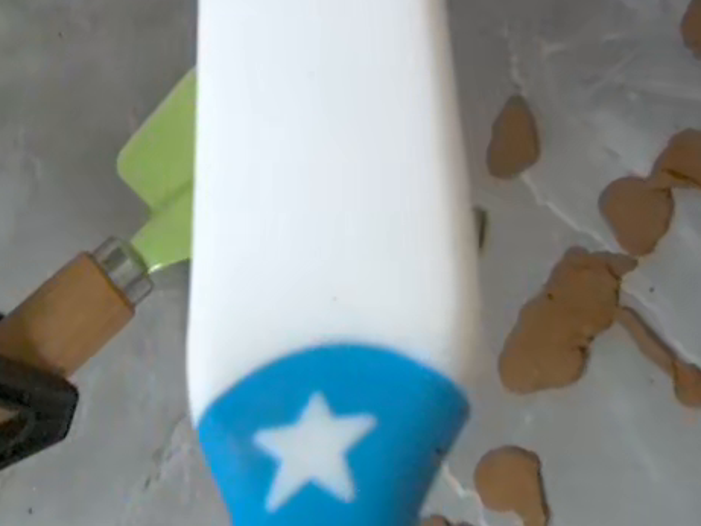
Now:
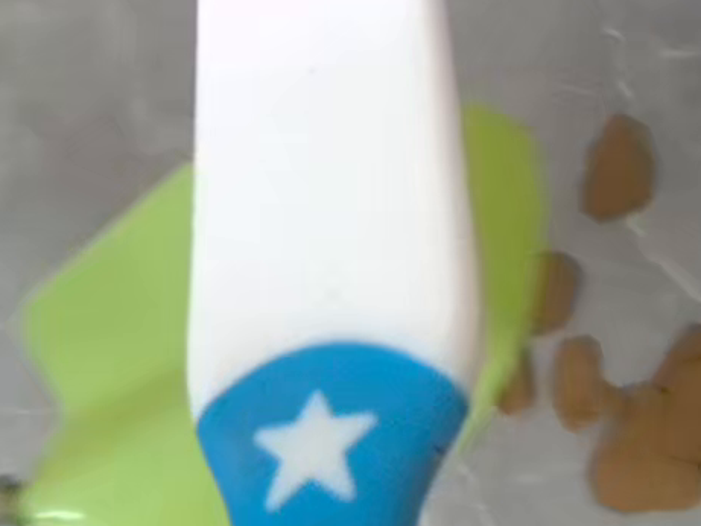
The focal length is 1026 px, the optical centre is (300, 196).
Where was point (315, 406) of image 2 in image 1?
moved
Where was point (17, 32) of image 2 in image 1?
[25, 79]
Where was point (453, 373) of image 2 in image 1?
on the gripper
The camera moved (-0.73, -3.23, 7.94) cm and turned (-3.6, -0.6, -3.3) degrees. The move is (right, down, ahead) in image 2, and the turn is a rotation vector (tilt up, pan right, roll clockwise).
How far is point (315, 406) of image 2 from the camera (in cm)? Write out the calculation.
Same point in image 1: it moved, so can't triangulate
Depth by eye ≈ 10.4 cm
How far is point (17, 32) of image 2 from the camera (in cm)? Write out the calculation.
Same point in image 1: (25, 79)
Lens distortion: small, but non-square pixels can throw off triangulation
Depth by eye ≈ 47.5 cm
